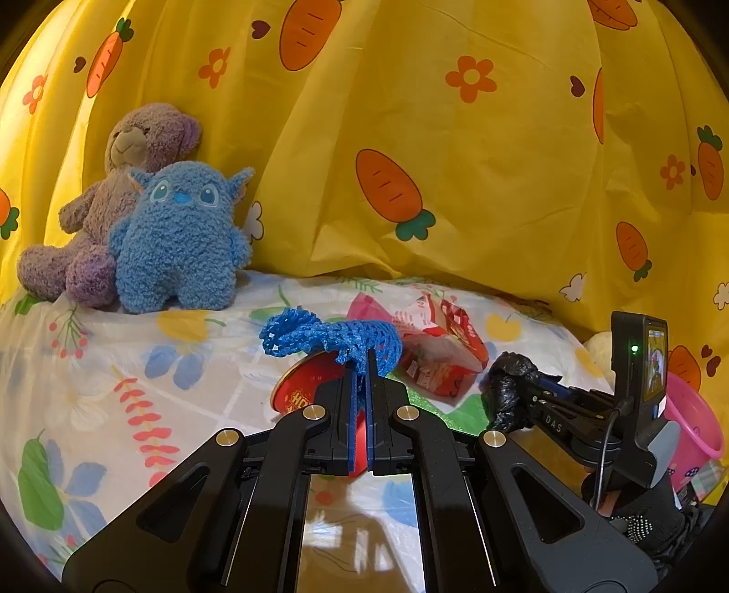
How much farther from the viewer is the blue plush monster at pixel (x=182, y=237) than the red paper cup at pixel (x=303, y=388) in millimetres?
about 89 mm
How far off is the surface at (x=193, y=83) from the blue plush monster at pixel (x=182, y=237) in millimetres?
about 340 mm
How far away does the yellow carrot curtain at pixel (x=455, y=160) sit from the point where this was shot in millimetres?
about 361 mm
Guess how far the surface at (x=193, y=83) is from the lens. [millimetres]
about 329 mm
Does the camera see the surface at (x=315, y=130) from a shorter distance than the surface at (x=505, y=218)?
yes
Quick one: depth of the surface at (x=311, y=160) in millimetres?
about 296 mm
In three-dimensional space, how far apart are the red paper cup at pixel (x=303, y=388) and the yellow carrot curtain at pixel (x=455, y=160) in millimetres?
about 364 mm
